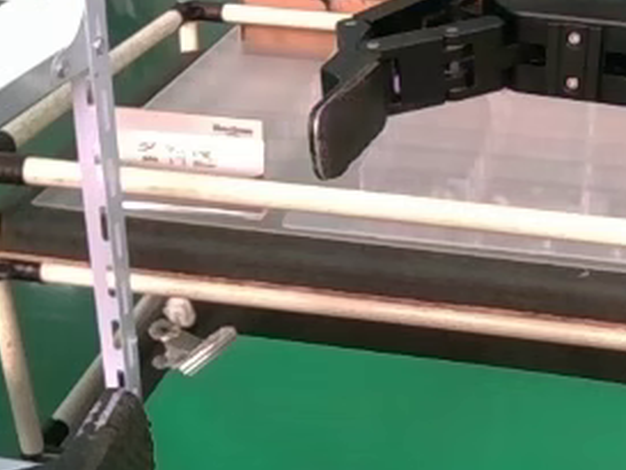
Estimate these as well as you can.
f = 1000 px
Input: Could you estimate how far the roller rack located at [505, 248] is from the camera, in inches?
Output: 40 in
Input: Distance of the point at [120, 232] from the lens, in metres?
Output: 0.78 m
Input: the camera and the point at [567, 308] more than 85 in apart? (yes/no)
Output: no
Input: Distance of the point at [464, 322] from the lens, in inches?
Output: 39 in
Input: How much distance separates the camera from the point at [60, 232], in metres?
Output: 1.09 m
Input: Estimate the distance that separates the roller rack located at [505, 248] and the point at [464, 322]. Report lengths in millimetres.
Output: 92 mm
